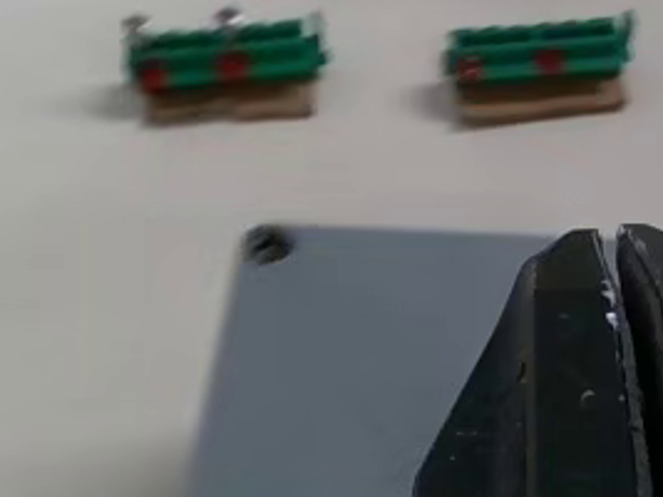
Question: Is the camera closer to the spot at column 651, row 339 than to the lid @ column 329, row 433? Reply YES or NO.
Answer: YES

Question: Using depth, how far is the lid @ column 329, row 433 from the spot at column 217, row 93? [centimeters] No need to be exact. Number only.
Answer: 13

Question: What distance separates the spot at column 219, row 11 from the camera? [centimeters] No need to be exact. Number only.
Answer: 26

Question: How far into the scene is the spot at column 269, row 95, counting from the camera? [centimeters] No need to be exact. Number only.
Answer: 24

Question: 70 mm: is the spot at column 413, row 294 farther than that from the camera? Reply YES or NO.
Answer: YES

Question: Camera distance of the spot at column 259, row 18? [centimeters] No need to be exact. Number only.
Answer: 26

